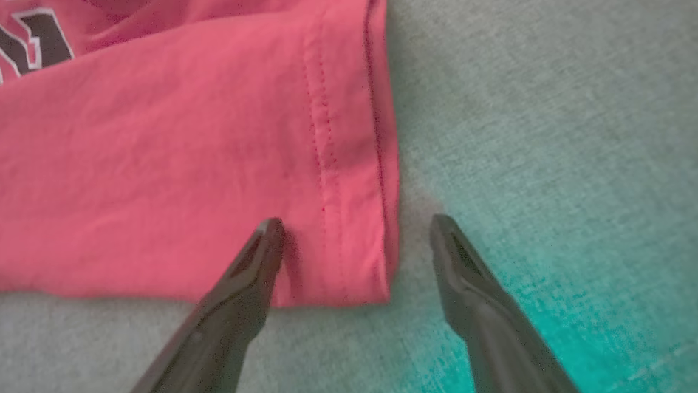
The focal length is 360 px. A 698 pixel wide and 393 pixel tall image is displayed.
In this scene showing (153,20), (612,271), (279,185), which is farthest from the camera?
(153,20)

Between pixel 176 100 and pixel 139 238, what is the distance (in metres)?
0.05

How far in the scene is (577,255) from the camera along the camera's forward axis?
95 mm

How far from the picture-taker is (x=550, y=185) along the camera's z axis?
102mm

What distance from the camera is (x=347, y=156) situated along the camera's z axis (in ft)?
0.36

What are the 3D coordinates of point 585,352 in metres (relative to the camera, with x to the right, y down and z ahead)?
(0.058, 0.038, 0.087)

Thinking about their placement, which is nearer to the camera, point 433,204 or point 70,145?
point 433,204

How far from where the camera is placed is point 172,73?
0.403 feet

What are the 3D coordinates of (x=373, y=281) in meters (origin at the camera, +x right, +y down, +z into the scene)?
(0.007, 0.023, 0.101)

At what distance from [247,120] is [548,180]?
0.295 ft

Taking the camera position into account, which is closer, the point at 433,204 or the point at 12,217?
the point at 433,204

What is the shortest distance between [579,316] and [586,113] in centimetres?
5.7

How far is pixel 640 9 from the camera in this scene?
0.357ft

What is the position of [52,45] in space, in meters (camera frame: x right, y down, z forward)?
(-0.131, -0.067, 0.158)

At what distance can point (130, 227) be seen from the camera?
12.2 cm

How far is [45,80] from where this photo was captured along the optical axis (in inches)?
5.26

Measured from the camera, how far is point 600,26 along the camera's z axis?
0.11 metres

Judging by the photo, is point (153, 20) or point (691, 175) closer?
point (691, 175)

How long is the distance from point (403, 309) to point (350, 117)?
0.189 ft

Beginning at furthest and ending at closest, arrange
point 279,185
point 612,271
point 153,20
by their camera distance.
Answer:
point 153,20 > point 279,185 > point 612,271

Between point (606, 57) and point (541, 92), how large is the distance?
22 millimetres

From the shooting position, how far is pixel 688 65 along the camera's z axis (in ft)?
0.33

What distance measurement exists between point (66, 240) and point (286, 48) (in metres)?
0.10
